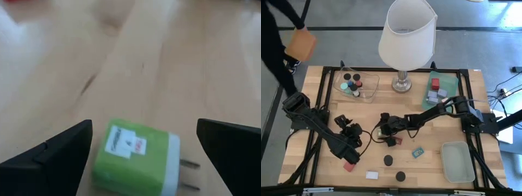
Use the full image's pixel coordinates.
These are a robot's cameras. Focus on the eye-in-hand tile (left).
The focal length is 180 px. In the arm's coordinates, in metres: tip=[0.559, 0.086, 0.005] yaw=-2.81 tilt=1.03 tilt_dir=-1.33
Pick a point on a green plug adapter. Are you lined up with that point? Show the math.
Green plug adapter: at (135, 158)
Where the gripper would land if lowered straight down: (142, 138)
Gap right in the picture ≈ -0.011 m
Gap up in the picture ≈ -0.025 m
Picture right, in the arm's axes = (cos(yaw), sin(yaw)) = (cos(-2.81), sin(-2.81)) = (-0.946, -0.326)
Picture up, in the arm's axes = (-sin(yaw), cos(yaw)) = (0.326, -0.946)
Move = gap right * picture right + gap up * picture up = -0.011 * (-0.946, -0.326) + (-0.025) * (0.326, -0.946) = (0.002, 0.027) m
Goal = tip + move = (0.559, 0.086) + (0.002, 0.027) = (0.561, 0.113) m
Distance to move = sqrt(0.002^2 + 0.027^2) = 0.027 m
Lined up (within 0.02 m)? 0.027 >= 0.02, so no
